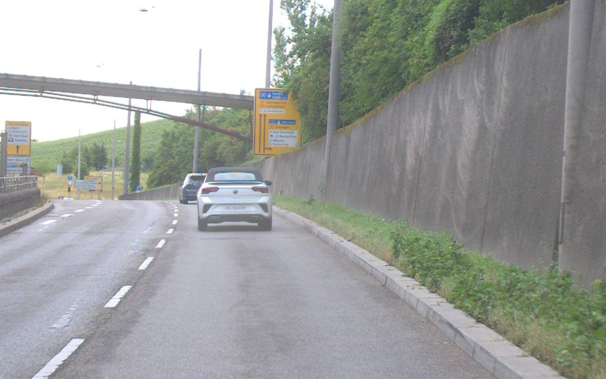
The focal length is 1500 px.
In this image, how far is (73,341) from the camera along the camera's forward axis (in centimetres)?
1356

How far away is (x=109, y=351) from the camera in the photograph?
12.7 meters

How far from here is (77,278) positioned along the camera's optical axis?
20.5 m

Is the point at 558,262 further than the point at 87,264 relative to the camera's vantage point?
No

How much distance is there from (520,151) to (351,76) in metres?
29.6

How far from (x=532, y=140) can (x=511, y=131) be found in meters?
1.50

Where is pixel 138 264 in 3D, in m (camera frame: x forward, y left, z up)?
(23.72, 2.60, -1.18)

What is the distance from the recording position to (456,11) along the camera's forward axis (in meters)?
34.7

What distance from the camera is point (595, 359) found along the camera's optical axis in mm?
9538

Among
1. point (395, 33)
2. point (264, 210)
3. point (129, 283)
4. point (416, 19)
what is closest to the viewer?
point (129, 283)

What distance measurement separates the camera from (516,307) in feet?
43.3

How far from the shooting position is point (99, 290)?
62.1ft

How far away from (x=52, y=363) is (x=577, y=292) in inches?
186

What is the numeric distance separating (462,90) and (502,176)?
5.28 meters

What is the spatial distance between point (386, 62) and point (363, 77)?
13.2 meters

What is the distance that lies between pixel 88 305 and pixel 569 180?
5572 mm

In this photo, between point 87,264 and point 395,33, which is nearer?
point 87,264

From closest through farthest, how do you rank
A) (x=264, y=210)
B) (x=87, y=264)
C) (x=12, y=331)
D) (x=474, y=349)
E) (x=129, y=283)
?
(x=474, y=349), (x=12, y=331), (x=129, y=283), (x=87, y=264), (x=264, y=210)

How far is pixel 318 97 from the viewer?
67.6 metres

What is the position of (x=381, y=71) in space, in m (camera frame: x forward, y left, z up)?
(44.67, -2.33, 3.50)

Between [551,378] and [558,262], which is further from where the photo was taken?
[558,262]

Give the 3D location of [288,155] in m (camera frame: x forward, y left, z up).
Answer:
(76.13, 0.73, 1.69)

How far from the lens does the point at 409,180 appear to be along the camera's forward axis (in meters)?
32.0
